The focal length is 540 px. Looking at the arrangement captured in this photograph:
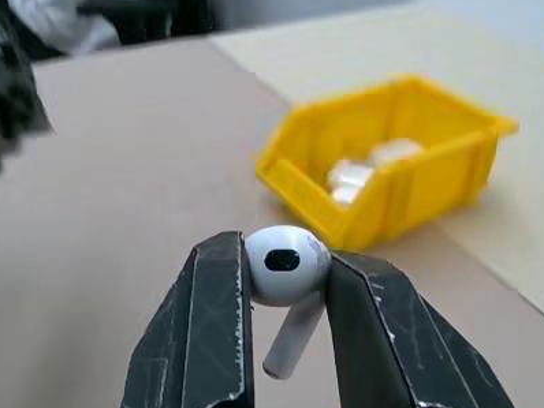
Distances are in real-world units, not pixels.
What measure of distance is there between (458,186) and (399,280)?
14.12 inches

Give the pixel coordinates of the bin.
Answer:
[392,156]

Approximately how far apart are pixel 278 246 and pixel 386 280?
0.97 inches

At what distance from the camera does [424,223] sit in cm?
42.9

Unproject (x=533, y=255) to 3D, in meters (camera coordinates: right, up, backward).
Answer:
(0.190, -0.038, -0.398)

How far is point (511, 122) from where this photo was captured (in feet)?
1.386

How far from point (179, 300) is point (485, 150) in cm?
38.2

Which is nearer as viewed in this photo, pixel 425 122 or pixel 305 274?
pixel 305 274

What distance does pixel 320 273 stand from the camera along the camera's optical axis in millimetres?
96

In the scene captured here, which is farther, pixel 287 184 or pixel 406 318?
pixel 287 184

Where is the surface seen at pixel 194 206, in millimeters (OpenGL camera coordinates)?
(-65, -2, -450)

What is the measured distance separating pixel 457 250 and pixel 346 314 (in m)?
0.343

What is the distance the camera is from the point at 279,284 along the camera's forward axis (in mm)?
95

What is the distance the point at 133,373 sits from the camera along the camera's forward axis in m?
0.062

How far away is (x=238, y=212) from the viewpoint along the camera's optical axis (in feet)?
1.458

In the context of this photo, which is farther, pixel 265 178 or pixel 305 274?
pixel 265 178

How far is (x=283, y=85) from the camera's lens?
661 millimetres

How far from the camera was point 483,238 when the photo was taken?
414 millimetres
